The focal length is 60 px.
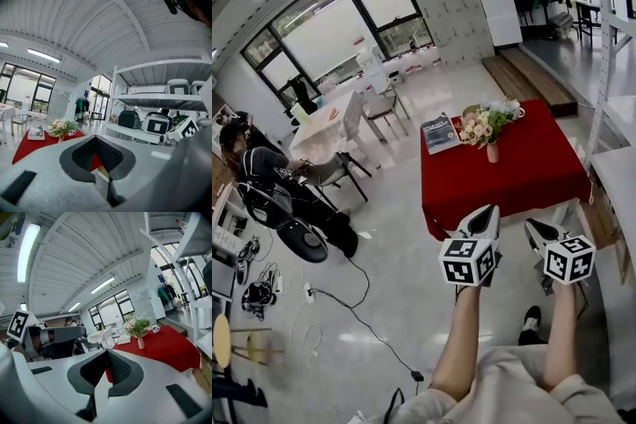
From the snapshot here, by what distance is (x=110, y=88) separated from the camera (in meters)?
6.547

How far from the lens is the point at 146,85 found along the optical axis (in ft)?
3.876

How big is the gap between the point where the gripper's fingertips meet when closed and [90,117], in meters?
4.328

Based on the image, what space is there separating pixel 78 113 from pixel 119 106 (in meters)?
5.407

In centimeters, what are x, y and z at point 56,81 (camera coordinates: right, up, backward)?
(-266.2, 137.8, -258.8)

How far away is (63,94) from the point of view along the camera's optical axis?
2.632 meters

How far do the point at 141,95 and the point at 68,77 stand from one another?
12.375ft

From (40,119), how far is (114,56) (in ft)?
13.160

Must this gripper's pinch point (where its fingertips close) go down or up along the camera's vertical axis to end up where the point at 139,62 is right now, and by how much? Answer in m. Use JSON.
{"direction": "up", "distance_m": 1.282}

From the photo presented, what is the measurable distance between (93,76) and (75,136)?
2.471 meters

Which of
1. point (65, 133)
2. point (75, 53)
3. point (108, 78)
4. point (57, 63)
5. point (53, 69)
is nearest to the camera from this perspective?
point (65, 133)

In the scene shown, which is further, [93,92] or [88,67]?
[93,92]

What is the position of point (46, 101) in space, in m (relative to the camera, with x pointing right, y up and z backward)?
(-3.174, 0.223, -2.494)

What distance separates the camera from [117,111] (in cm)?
747.1

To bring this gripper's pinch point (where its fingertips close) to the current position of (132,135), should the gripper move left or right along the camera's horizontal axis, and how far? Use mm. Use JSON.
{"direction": "right", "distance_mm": 298}

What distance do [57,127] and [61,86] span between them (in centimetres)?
347.9

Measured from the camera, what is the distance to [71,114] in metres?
2.962

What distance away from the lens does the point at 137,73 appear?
0.903 m

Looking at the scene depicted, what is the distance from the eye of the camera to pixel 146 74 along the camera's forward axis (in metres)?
0.885

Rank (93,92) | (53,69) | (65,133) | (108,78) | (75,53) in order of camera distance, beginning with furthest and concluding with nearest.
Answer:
1. (108,78)
2. (93,92)
3. (53,69)
4. (75,53)
5. (65,133)

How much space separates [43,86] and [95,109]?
3.994 m

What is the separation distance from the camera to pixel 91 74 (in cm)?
255.6

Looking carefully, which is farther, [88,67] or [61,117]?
[61,117]

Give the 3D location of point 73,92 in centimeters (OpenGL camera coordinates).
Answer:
(-175.3, 72.6, -310.4)

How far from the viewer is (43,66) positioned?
1829 millimetres

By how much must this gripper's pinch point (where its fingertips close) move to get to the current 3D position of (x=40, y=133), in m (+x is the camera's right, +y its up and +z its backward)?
(-0.689, -0.264, -0.311)

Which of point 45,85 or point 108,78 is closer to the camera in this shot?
point 45,85
